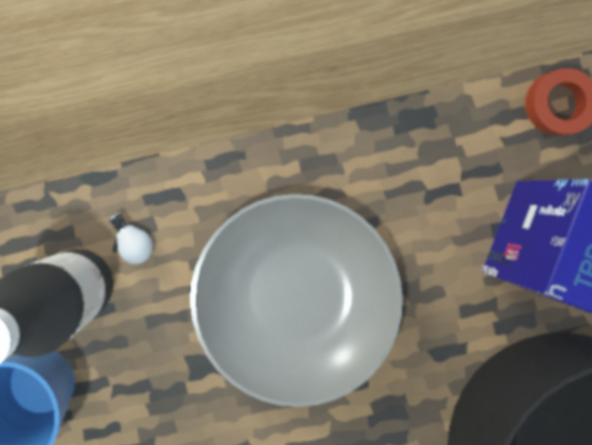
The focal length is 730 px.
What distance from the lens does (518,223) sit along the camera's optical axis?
0.593 meters

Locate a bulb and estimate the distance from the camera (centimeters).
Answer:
(130, 241), 58.4 centimeters

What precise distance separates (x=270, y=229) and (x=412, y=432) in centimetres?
20.7

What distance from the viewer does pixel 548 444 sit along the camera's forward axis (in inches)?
25.24

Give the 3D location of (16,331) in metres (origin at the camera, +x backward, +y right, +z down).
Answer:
(-0.394, -0.154, 0.060)

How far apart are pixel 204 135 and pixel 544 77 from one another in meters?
0.698

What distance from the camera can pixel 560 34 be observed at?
49.11 inches

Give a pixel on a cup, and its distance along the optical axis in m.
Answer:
(11, 413), 0.588 m

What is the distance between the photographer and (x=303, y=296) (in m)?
0.620

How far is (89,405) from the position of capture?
615 millimetres

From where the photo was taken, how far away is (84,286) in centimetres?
50.9

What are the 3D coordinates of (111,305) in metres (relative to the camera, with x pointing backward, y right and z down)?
(-0.612, -0.157, 0.070)

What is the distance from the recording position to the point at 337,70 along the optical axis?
1222mm

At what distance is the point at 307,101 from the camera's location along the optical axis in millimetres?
1221
